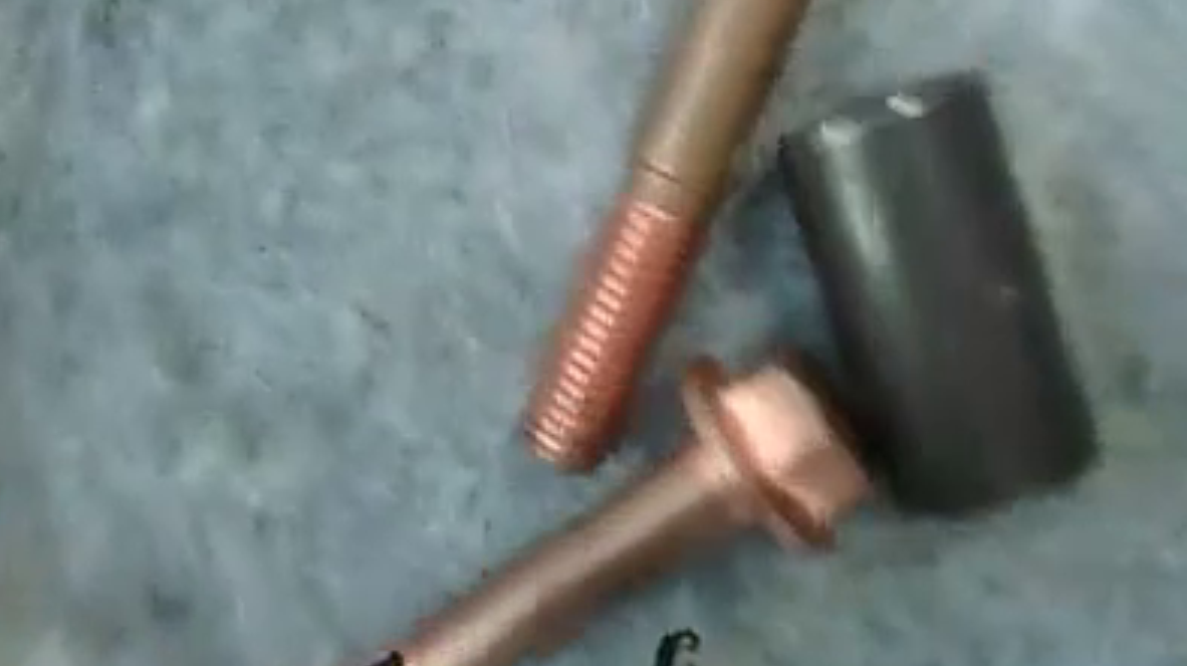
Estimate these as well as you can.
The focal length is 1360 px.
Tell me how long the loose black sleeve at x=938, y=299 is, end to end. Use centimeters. I'd put the loose black sleeve at x=938, y=299 at 3.5 cm.
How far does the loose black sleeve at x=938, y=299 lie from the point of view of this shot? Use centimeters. Approximately 11.1 cm.
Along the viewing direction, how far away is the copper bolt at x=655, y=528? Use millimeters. I'd say 127 mm.
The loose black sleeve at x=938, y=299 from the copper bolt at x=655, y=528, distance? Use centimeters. About 3.3 cm.
